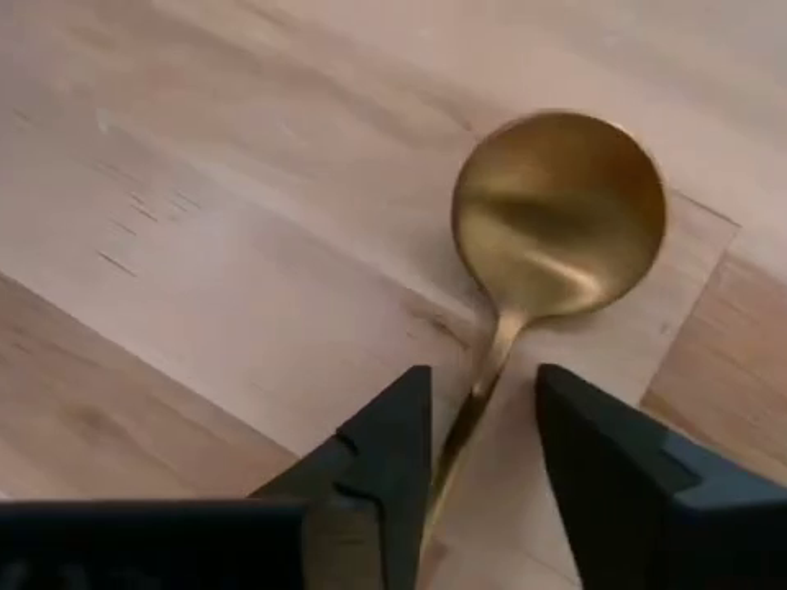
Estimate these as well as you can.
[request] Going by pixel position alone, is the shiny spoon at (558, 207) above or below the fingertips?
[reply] above
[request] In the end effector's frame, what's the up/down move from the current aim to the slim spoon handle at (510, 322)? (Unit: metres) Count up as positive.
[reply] 0.013
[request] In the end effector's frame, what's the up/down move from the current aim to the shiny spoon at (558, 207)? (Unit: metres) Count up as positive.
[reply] 0.035
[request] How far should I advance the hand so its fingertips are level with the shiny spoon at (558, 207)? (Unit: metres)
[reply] 0.006
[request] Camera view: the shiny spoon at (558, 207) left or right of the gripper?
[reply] right
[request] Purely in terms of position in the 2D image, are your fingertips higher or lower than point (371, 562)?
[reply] higher
